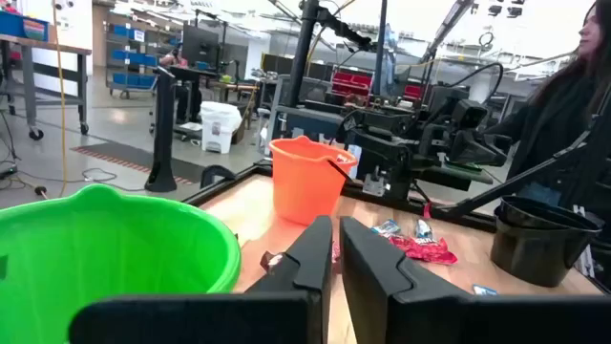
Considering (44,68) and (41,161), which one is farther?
(44,68)

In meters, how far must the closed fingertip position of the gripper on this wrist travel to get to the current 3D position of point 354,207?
0.60

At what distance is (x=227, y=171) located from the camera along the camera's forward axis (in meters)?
0.69

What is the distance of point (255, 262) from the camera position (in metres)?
0.43

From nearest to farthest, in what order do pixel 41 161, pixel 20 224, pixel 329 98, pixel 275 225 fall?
pixel 20 224
pixel 275 225
pixel 329 98
pixel 41 161

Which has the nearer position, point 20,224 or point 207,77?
point 20,224

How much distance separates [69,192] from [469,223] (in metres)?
2.82

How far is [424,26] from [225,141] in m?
3.42

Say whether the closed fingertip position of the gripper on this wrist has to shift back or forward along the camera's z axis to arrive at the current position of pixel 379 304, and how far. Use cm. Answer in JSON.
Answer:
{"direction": "back", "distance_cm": 4.6}

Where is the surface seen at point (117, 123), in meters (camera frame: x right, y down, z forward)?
(-2.891, -0.779, 4.662)

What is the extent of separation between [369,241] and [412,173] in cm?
70.5

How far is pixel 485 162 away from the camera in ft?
1.75

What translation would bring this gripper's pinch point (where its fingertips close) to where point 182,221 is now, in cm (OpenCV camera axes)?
(-11.4, 1.9, 14.6)

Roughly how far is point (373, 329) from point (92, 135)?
15.487 feet

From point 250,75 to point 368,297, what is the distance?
5460mm

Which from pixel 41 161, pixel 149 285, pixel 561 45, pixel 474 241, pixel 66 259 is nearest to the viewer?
pixel 66 259

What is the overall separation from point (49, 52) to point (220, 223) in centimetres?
473.0

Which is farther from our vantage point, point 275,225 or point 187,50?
point 187,50

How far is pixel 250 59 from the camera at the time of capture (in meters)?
5.10

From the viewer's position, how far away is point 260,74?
507.3 centimetres

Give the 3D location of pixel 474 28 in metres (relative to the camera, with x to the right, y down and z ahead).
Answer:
(2.493, -2.195, 4.581)

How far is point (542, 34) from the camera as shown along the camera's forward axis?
439.2 cm

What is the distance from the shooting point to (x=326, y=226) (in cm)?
9.5

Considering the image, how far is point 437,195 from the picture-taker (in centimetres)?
110.4

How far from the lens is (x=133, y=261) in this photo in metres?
0.26

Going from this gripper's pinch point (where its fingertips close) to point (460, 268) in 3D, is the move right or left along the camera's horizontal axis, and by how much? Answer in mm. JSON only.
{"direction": "right", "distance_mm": 248}

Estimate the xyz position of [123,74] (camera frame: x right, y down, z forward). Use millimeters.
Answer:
(-3144, -1719, 5221)
